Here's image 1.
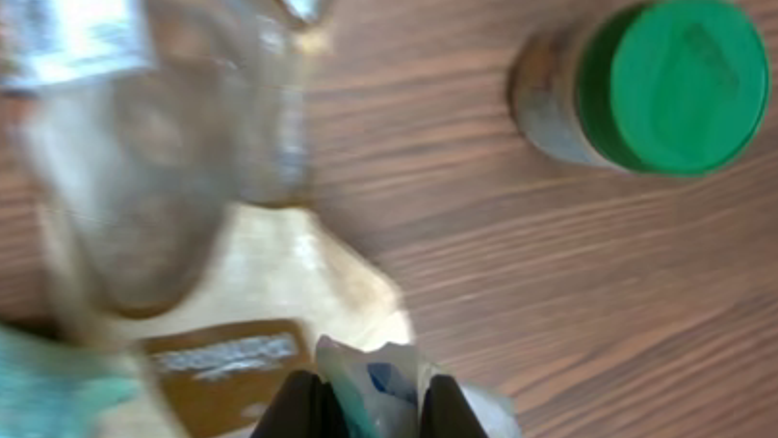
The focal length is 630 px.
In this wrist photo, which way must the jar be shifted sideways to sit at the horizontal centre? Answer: Left.
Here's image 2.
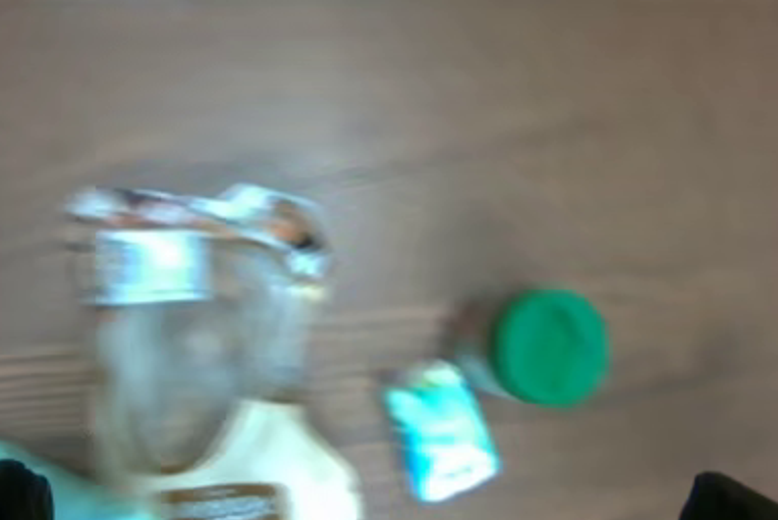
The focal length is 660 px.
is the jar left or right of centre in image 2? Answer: Right.
